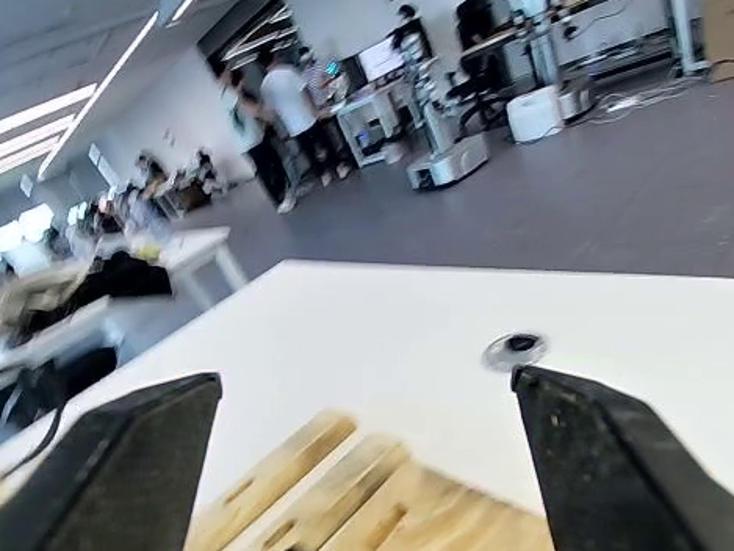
Q1. Find the distance between the spot at pixel <226, 543> and the camera. Report lengths in cm.
A1. That's 31.7 cm.

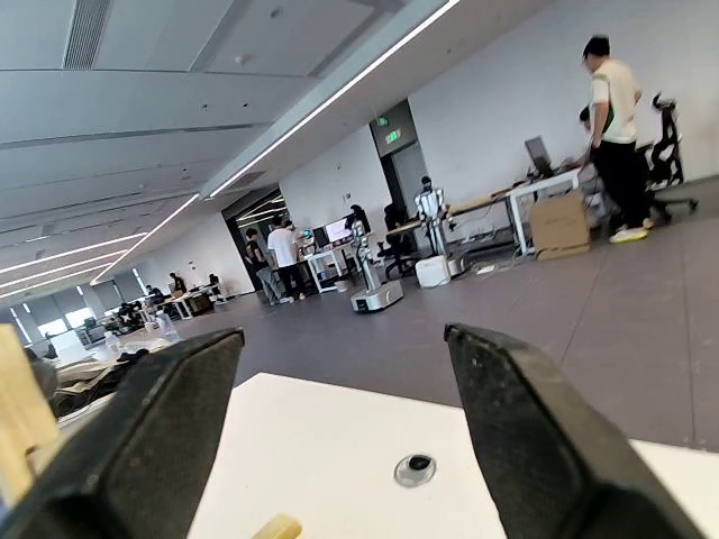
Q2. Find the distance between the spot at pixel <174, 431> and the camera. Report lengths in cm.
A2. That's 6.5 cm.

